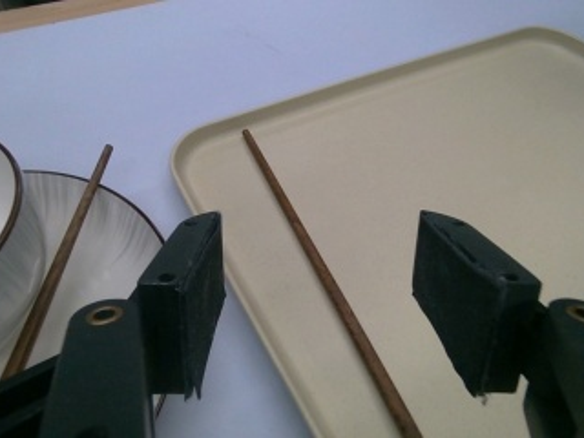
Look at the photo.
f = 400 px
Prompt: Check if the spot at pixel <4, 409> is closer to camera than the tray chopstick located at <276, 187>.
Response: Yes.

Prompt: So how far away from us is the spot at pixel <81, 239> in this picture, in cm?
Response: Its depth is about 20.0 centimetres.

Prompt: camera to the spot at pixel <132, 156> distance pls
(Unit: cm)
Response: That's 25.3 centimetres.

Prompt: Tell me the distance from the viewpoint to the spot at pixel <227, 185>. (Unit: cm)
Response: That's 24.1 centimetres.

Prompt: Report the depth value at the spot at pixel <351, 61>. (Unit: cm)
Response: About 34.0 centimetres.

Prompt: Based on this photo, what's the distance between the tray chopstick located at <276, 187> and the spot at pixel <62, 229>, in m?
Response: Straight line: 0.119 metres.

